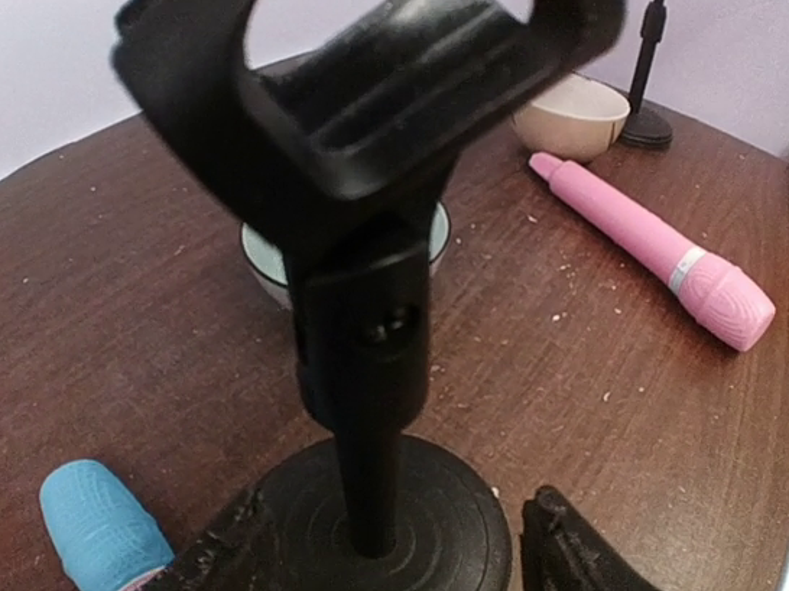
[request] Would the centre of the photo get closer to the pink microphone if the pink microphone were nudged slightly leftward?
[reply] yes
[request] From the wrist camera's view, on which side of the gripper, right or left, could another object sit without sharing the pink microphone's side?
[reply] left
